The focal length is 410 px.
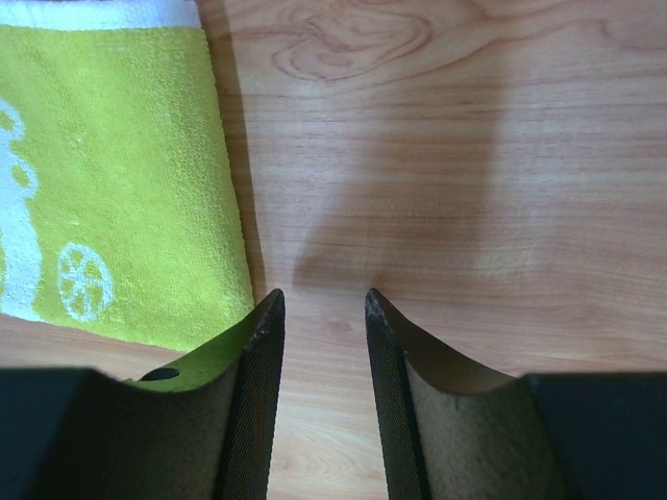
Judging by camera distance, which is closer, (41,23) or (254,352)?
(254,352)

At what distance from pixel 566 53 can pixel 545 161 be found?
0.028 metres

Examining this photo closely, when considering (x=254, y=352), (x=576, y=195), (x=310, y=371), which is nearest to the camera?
(x=254, y=352)

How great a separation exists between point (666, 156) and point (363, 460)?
0.170 m

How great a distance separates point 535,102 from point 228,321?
0.126 metres

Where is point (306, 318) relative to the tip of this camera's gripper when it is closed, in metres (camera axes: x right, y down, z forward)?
(-0.008, 0.008, 0.013)

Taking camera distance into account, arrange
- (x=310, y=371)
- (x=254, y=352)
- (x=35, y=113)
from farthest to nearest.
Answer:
(x=310, y=371)
(x=35, y=113)
(x=254, y=352)

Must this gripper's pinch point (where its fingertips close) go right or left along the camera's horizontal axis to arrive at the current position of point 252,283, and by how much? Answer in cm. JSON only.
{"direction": "left", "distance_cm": 2.9}

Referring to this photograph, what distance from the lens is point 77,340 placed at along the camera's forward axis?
0.212 meters

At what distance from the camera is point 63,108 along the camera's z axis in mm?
133

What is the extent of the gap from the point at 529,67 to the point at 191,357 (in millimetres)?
110

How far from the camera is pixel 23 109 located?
0.139m

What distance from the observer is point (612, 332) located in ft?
0.427

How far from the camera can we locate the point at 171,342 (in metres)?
0.163

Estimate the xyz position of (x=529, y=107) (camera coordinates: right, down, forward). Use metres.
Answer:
(0.054, -0.038, 0.108)

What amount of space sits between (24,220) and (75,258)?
0.026 meters

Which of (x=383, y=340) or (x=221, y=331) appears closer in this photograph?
(x=383, y=340)

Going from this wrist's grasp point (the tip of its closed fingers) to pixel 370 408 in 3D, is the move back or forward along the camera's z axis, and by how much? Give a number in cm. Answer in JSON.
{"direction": "forward", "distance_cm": 2.6}

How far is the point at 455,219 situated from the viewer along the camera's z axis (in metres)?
0.127

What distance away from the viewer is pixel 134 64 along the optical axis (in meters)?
0.120

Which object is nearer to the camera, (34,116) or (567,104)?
(567,104)

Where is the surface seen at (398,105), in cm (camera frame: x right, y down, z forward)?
(2.0, -4.1, 11.7)

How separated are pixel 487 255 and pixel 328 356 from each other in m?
0.077

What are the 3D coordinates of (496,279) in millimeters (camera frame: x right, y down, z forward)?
(55, 10, 133)

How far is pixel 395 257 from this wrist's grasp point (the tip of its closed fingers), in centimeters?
3.1

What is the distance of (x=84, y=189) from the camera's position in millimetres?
146

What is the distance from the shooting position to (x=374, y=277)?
145 mm
